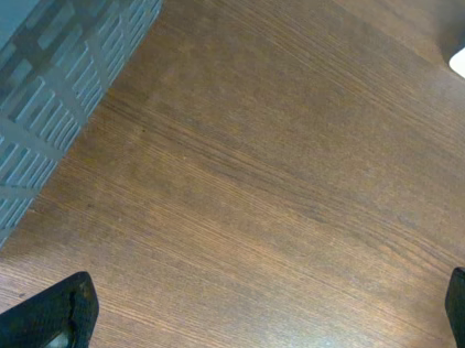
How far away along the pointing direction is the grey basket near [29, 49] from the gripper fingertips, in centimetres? 9.6
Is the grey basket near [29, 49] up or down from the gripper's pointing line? up
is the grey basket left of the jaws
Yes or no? yes
